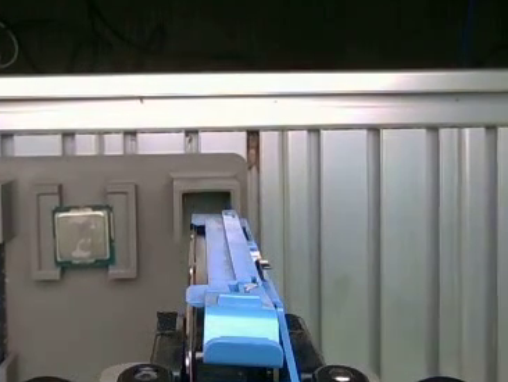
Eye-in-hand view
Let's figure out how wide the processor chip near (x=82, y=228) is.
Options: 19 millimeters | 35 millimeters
35 millimeters
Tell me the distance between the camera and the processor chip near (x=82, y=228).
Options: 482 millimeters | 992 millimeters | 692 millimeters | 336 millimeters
336 millimeters
